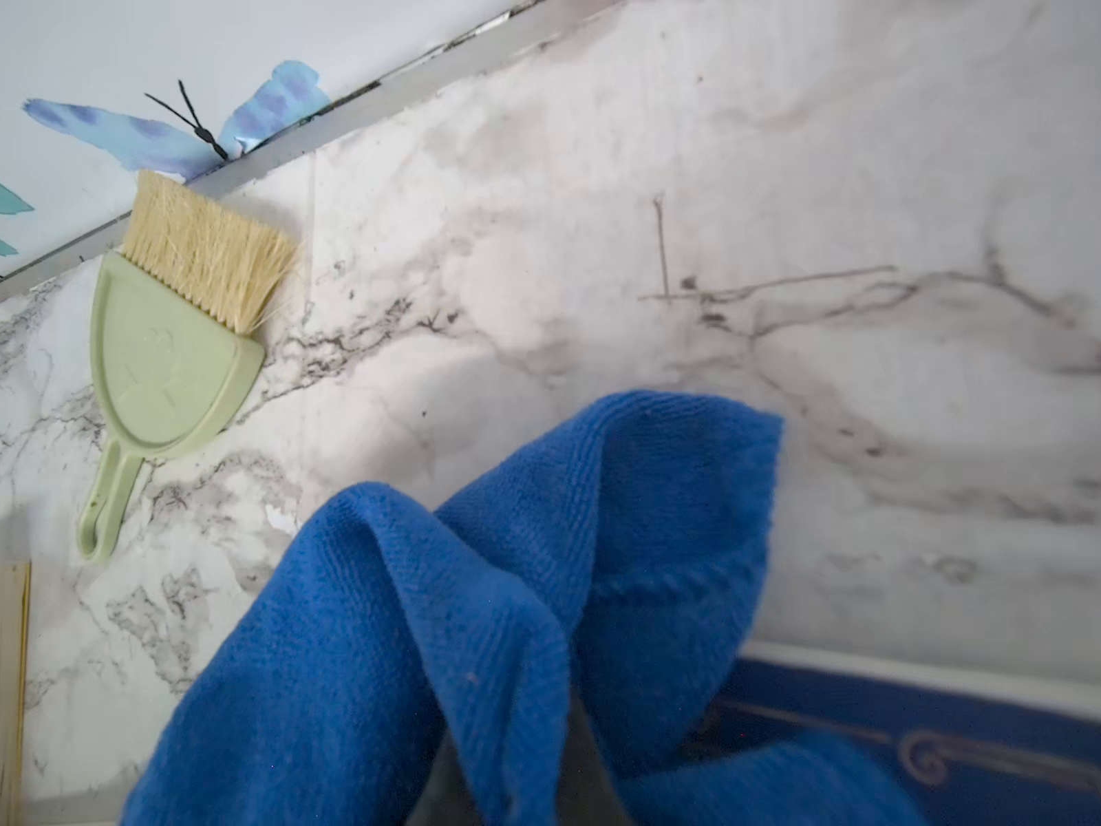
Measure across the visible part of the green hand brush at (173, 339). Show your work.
True span ~ 15.2 cm
Opposite edges: (104, 558), (216, 203)
Apparent span = sqrt((216 - 104)**2 + (558 - 203)**2) = 372 px
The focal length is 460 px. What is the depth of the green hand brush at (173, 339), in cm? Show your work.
Depth = focal length * true span / apparent span = 460 * 15.2 / 372 = 18.8 cm
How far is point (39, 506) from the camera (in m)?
0.242
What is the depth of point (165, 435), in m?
0.189
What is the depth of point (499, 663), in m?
0.069
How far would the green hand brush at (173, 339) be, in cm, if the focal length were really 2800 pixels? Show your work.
Depth = focal length * true span / apparent span = 2800 * 15.2 / 372 = 114.4 cm
